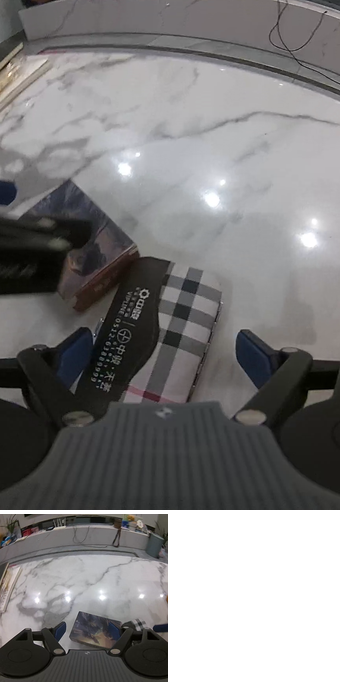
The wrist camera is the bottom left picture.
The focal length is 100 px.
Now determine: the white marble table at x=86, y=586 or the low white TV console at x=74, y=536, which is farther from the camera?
the low white TV console

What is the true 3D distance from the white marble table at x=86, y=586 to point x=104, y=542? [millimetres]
1371 millimetres

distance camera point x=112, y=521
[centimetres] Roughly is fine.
120 centimetres

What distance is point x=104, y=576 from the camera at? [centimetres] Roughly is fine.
28 centimetres

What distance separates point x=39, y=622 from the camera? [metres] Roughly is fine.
0.19 metres

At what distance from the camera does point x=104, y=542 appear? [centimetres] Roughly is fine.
130 centimetres

